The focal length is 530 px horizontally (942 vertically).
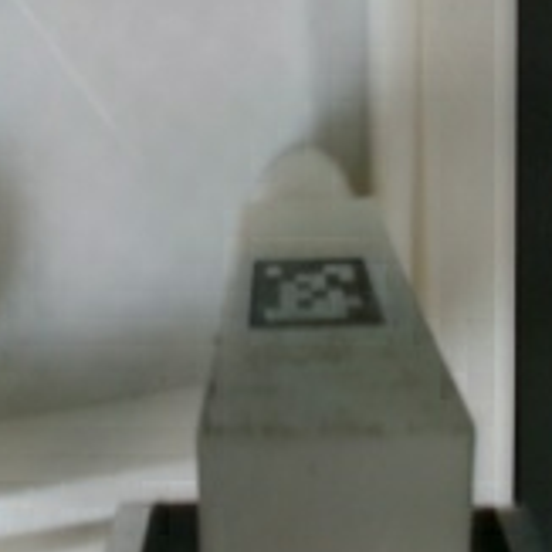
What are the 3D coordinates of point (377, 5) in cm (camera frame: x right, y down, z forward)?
(2.5, -3.7, 13.0)

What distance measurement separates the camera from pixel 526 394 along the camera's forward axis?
157mm

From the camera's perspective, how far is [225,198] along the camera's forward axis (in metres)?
0.144

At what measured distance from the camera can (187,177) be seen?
143 millimetres

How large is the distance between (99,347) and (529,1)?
0.127m

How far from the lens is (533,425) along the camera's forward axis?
0.522 feet

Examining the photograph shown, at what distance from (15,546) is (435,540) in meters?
0.113

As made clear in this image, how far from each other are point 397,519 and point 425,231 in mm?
67

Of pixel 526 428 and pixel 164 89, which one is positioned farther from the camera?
pixel 526 428

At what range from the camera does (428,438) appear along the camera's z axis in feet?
0.194

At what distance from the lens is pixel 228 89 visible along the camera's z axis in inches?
5.48

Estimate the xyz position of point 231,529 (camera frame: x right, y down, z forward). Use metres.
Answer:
(-0.005, 0.016, 0.061)

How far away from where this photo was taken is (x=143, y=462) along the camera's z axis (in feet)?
0.436

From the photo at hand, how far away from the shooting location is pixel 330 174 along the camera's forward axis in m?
0.138

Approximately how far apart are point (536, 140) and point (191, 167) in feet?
0.307

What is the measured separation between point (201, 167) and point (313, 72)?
0.033m

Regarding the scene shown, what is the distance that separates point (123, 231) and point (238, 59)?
0.041 metres

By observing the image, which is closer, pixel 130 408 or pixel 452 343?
pixel 452 343

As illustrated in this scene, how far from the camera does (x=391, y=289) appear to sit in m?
0.081

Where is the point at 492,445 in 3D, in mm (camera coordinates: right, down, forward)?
(53, 23, 130)

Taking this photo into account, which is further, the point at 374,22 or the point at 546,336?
the point at 546,336
